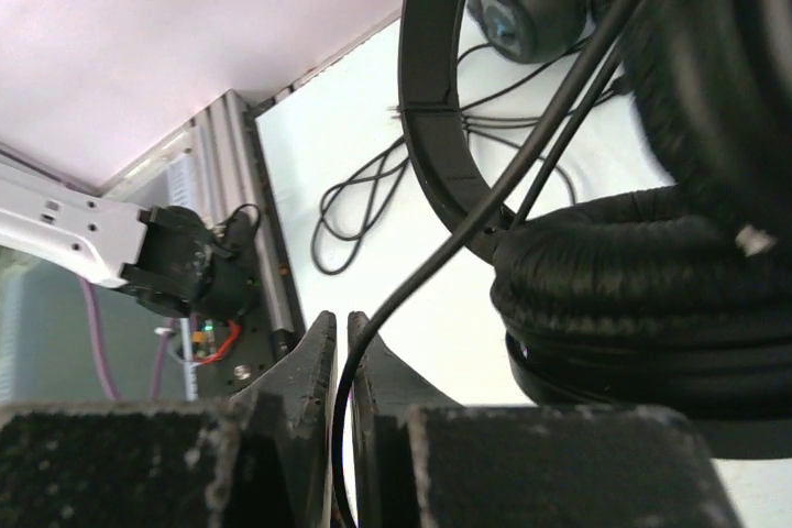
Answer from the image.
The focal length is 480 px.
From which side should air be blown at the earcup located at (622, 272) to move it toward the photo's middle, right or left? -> right
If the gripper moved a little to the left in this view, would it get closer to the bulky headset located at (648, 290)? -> no
